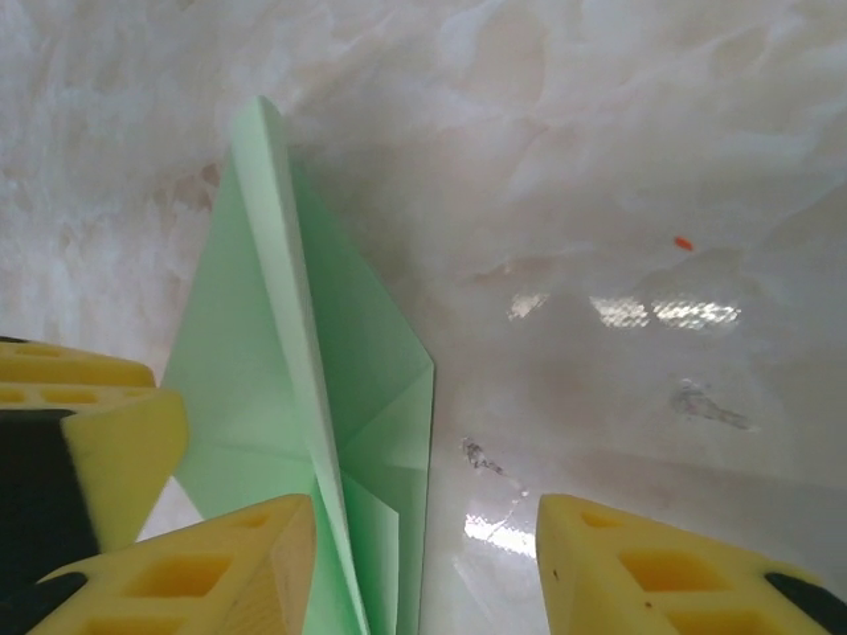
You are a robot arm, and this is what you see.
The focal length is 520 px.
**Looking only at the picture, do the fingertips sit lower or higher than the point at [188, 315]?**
lower

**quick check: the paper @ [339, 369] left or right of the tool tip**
left

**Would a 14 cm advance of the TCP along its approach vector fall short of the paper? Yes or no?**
no

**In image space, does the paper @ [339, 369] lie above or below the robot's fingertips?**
above

